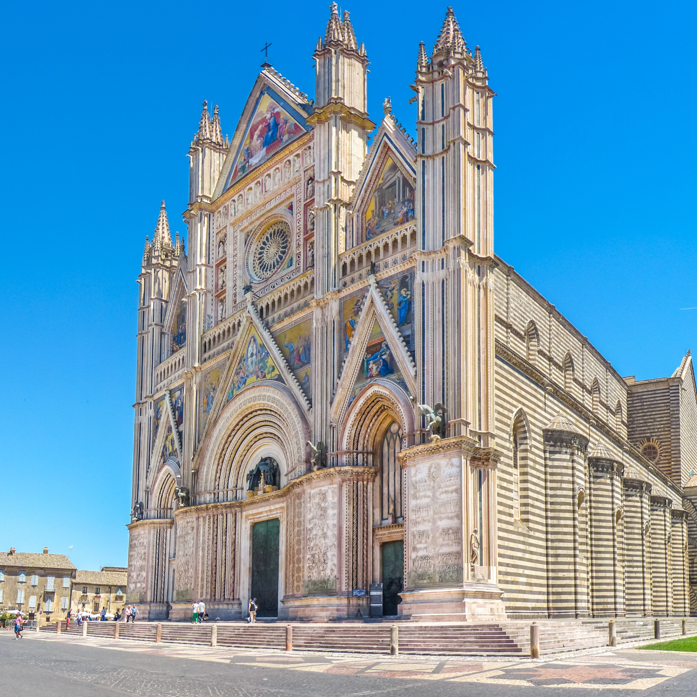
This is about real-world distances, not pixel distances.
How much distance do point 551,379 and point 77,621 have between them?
25.0 metres

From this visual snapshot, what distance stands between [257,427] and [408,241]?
36.1 ft

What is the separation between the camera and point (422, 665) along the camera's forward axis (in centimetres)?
1734

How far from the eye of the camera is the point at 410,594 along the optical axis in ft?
81.5

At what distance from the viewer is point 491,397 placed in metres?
26.1

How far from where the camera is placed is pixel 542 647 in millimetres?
19832

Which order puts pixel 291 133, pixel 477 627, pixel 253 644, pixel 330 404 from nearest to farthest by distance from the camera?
pixel 477 627 → pixel 253 644 → pixel 330 404 → pixel 291 133

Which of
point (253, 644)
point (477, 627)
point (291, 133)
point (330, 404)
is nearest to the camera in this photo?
point (477, 627)

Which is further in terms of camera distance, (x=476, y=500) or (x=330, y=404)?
(x=330, y=404)

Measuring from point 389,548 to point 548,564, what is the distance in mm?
5071

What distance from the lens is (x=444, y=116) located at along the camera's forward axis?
1101 inches

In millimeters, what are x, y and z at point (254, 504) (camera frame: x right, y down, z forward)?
(-3680, 6114, 35153)

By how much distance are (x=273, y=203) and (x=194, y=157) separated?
7051 millimetres

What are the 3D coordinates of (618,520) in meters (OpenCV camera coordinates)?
(10.67, 6.82, 35.45)

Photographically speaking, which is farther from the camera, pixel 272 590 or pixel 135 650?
pixel 272 590

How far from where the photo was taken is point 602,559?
104 feet

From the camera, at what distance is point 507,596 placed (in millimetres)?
25474

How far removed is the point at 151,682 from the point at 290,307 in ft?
67.9

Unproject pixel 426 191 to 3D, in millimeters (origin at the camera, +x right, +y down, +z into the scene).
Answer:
(2435, -4894, 27917)

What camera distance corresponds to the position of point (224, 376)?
36.7 metres

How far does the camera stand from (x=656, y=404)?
50.1 metres

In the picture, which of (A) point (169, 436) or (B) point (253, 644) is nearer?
(B) point (253, 644)

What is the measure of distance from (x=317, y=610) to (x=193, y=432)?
40.9 ft
